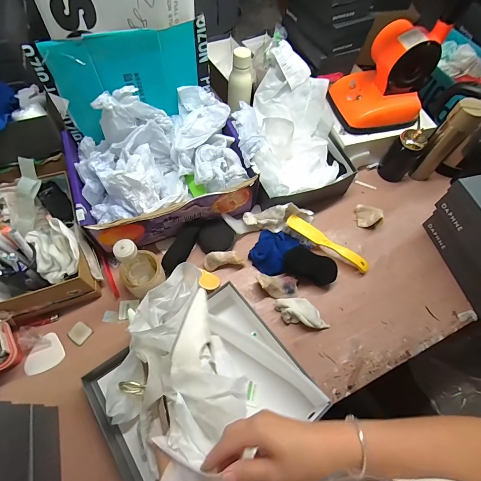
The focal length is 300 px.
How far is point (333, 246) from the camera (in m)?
0.728
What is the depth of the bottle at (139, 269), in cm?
60.7
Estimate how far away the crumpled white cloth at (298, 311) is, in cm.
66.3
